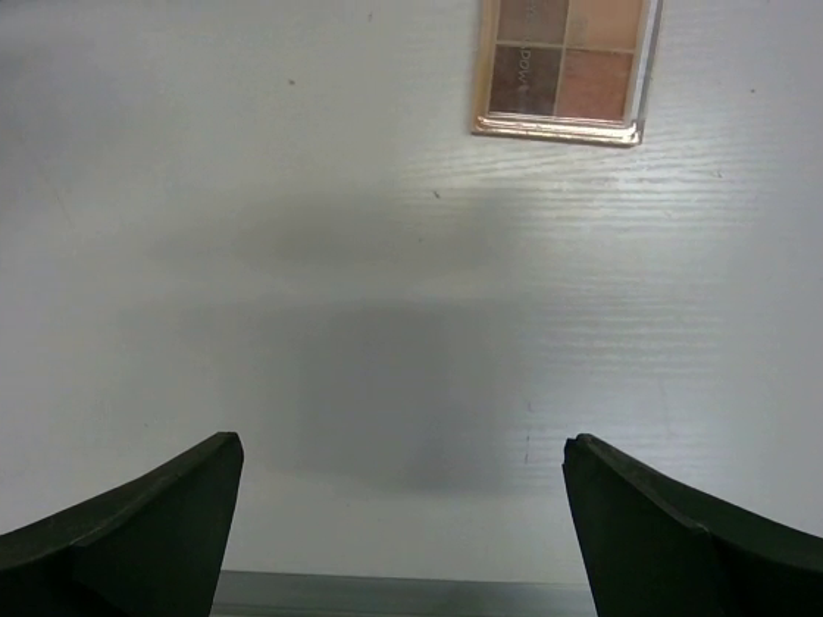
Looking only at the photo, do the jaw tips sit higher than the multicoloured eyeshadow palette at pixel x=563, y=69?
no

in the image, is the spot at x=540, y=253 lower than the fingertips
no

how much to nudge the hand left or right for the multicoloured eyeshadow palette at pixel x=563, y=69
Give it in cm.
right 6.4 cm

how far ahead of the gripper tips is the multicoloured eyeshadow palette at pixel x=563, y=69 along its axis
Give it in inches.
about 5.9 in

